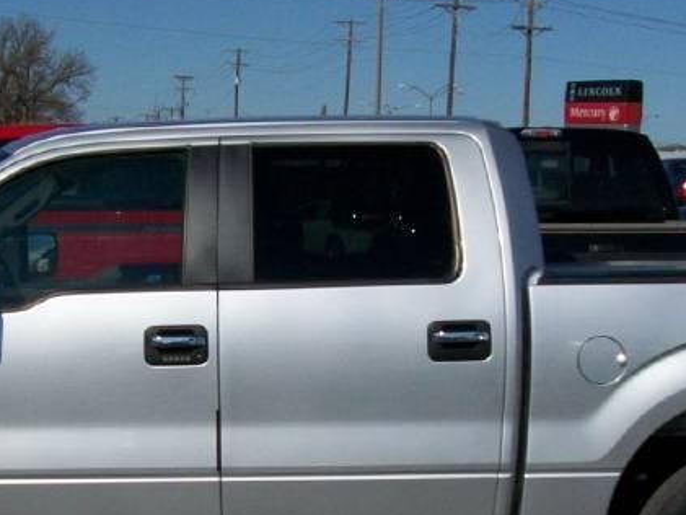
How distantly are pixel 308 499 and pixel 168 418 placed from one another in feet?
1.95

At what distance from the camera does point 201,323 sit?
18.8 ft

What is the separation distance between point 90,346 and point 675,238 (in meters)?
5.19

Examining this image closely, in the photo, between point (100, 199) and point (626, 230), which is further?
point (626, 230)

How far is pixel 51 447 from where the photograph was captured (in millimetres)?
5710

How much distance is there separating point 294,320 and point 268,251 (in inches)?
11.7

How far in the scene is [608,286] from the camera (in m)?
5.86

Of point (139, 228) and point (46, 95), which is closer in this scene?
point (139, 228)

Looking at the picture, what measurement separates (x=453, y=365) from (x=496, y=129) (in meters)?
0.98

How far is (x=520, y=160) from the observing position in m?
6.15

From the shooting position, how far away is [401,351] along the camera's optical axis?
5.76m

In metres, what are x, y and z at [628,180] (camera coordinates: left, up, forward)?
(-2.21, 0.59, 12.65)

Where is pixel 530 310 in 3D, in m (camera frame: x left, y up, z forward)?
(-0.68, -0.19, 5.83)

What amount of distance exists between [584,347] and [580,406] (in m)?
0.22

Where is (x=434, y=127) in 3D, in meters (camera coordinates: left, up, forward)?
(-0.34, 0.49, 6.11)

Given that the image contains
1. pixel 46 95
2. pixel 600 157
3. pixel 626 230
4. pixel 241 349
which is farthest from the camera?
pixel 46 95

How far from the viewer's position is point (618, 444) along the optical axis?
586cm

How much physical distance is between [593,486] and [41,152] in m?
2.40

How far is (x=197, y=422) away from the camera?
573 cm

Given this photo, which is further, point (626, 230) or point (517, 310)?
point (626, 230)

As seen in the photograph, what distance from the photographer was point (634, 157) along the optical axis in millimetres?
12729

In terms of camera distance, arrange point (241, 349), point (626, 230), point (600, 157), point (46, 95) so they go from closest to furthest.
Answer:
1. point (241, 349)
2. point (626, 230)
3. point (600, 157)
4. point (46, 95)

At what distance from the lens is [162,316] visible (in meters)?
5.72
